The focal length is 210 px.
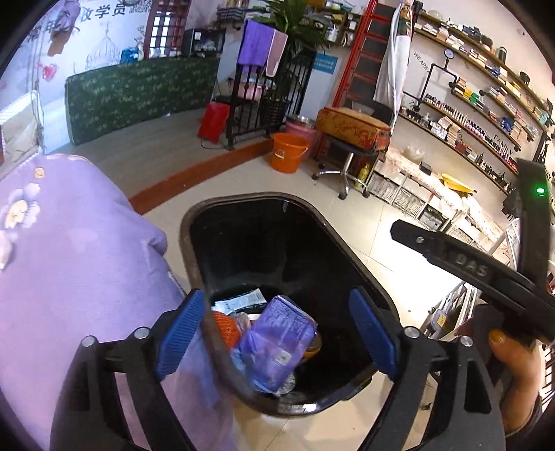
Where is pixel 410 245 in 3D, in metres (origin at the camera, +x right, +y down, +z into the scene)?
(0.102, 0.008, 0.144)

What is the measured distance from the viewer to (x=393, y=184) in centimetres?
161.0

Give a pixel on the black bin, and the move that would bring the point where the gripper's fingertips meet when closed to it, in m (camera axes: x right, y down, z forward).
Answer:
[243, 205], offset (-0.055, -0.080, 0.194)

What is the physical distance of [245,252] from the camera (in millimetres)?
391

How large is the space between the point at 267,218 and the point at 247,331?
19.4cm

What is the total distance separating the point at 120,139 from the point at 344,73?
2083mm

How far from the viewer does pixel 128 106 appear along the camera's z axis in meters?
1.474

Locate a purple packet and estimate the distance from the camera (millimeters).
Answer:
(278, 340), 320 millimeters

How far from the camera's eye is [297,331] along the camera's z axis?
1.122 feet

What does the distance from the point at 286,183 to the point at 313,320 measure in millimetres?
1317

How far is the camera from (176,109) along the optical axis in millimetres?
2008

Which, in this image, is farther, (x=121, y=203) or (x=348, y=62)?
(x=348, y=62)

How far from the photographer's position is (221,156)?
1.402 m

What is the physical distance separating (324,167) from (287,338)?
1791 mm

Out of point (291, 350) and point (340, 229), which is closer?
point (291, 350)

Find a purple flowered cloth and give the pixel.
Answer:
(69, 260)

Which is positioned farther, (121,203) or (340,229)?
(340,229)

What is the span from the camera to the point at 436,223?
1.536m

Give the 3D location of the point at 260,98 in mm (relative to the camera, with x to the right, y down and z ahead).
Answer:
(-148, -1070, 1428)

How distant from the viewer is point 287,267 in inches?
16.31
